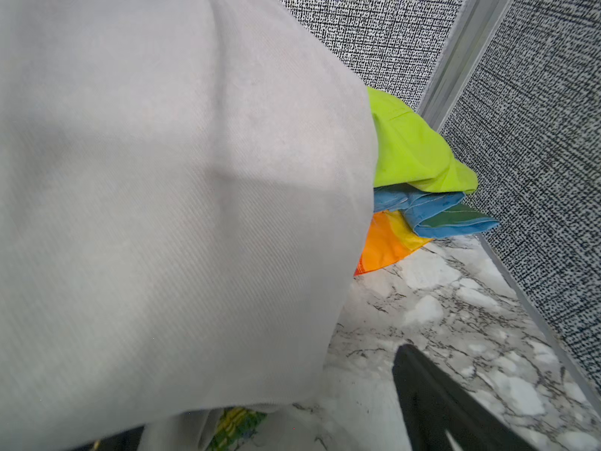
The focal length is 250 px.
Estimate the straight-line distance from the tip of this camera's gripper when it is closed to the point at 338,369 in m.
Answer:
0.099

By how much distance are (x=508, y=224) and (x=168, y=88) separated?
1.309 feet

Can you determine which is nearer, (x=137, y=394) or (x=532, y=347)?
(x=137, y=394)

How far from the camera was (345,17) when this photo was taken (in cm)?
34.5

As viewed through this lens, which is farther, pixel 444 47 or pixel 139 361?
pixel 444 47

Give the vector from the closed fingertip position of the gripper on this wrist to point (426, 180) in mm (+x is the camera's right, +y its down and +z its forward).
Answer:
(105, -80, 107)

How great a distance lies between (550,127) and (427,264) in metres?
0.199

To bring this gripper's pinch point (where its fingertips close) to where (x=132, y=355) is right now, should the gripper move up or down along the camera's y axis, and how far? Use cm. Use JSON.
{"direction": "up", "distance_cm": 2.4}

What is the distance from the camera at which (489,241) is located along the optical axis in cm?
36.2

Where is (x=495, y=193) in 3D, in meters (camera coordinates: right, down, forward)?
(0.251, -0.040, 0.351)

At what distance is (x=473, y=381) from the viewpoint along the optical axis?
18.9 centimetres

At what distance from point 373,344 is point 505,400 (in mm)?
88

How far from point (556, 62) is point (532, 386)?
0.977 ft

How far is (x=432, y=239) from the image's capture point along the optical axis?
0.271 meters

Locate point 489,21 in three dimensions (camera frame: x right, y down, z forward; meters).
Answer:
(0.241, -0.246, 0.340)

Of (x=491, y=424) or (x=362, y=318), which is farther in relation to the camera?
(x=362, y=318)

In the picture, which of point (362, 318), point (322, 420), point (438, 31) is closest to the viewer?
point (322, 420)

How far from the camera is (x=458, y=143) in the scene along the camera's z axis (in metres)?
0.405

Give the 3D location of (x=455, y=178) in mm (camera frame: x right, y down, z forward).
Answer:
(129, -37, 224)

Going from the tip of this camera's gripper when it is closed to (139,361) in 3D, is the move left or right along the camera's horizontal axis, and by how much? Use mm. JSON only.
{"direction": "left", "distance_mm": 23}

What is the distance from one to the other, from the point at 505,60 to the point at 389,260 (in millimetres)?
295

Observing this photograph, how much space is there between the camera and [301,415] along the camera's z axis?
15.5cm

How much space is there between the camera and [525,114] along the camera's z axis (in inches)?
12.35

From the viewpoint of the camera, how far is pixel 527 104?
1.017 ft

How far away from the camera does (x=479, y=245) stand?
28.1cm

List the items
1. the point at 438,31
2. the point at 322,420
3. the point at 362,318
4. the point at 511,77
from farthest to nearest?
1. the point at 438,31
2. the point at 511,77
3. the point at 362,318
4. the point at 322,420

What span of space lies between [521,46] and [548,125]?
10.0 cm
